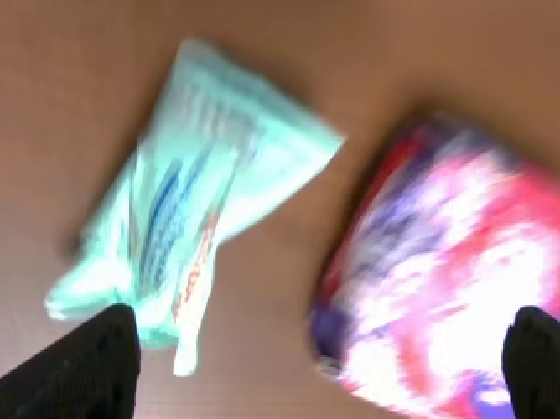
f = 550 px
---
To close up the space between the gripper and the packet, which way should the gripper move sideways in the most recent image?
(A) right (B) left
(A)
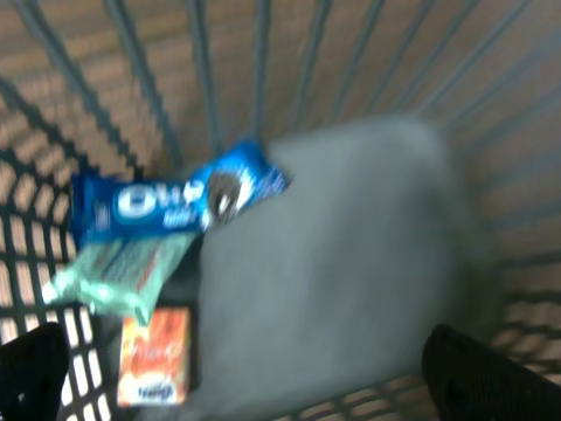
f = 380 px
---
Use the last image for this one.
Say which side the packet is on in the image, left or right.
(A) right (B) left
(B)
